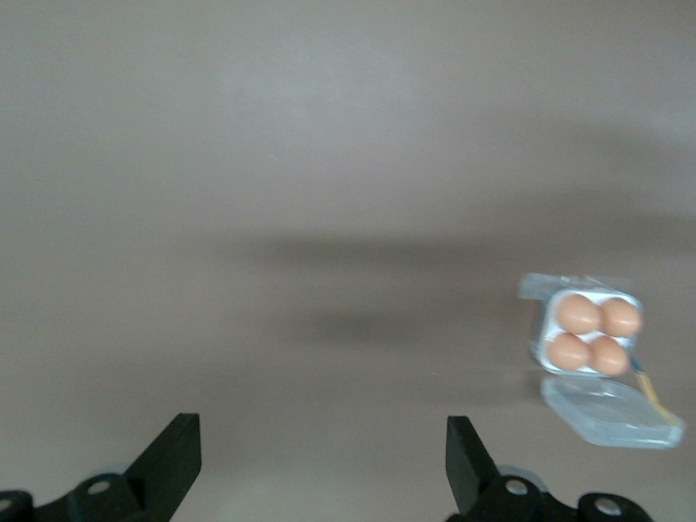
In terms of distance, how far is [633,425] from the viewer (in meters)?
0.39

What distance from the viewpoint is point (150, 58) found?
1.321 feet

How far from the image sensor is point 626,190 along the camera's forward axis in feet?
1.51

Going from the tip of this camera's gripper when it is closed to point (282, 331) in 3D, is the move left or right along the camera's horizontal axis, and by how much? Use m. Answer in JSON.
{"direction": "left", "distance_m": 0.068}

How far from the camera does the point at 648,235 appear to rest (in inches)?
18.68

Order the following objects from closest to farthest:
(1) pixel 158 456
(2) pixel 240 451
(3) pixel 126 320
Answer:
1. (1) pixel 158 456
2. (3) pixel 126 320
3. (2) pixel 240 451

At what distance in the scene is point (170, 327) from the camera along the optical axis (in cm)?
47.3

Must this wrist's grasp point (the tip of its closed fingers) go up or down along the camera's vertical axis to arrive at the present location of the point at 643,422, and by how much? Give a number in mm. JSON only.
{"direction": "down", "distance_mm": 86}

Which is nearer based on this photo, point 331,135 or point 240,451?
point 331,135

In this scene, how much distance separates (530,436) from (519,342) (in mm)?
135

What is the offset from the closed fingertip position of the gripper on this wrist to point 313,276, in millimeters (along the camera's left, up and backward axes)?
(31, 50, -302)

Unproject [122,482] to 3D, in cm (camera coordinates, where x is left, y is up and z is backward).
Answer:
(5.9, -5.5, -10.7)

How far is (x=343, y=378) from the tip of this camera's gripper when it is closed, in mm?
343

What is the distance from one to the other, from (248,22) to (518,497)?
1.435 ft

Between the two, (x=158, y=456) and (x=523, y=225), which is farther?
(x=523, y=225)

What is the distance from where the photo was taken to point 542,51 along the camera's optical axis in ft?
1.38

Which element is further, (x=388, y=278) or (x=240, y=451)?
(x=240, y=451)

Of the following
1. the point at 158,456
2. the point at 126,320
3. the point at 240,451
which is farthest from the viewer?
the point at 240,451

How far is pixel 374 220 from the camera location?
45.4cm

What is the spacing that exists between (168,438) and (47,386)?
469 millimetres

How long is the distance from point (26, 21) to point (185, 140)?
0.17m

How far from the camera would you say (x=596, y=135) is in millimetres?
443

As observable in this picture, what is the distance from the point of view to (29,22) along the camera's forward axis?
390 mm

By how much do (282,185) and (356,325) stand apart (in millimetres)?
177

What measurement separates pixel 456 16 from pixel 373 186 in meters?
0.18

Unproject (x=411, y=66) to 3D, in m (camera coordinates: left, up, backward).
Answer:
(-0.060, 0.197, -0.416)

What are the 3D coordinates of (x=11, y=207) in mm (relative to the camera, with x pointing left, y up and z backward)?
(351, 60, -431)
